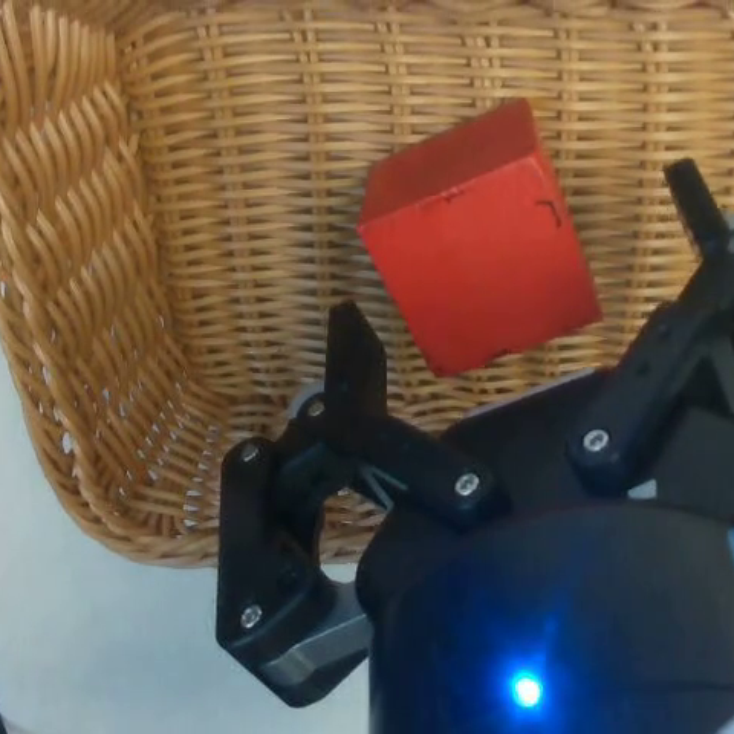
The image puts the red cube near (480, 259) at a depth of nine inches.
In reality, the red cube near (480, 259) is two inches wide.
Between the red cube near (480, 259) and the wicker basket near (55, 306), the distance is five inches.
